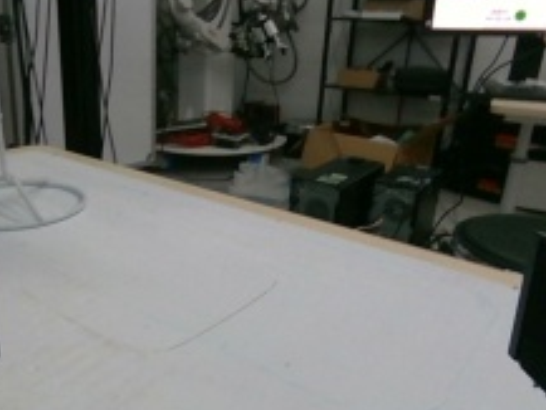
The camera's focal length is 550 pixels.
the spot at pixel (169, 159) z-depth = 131.0 inches
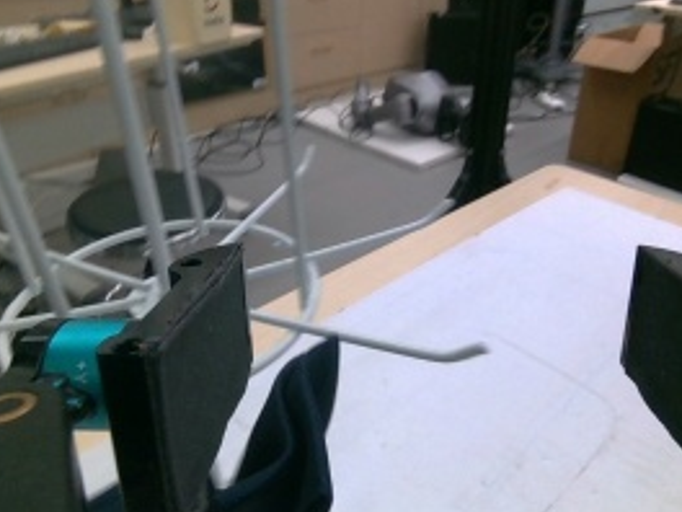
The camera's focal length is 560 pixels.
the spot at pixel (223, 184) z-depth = 87.3 inches
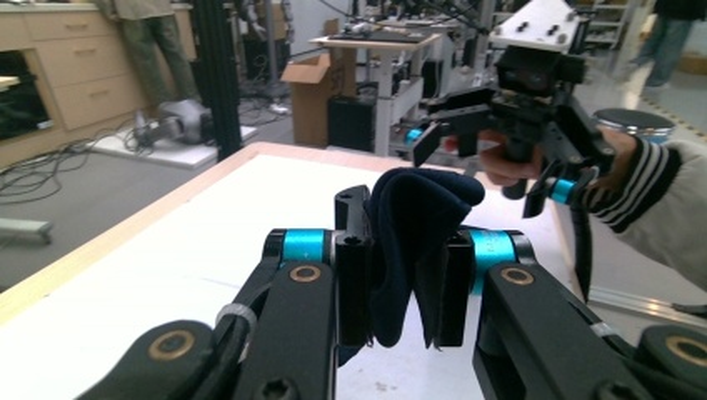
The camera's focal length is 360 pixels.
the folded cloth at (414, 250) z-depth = 3.6 inches
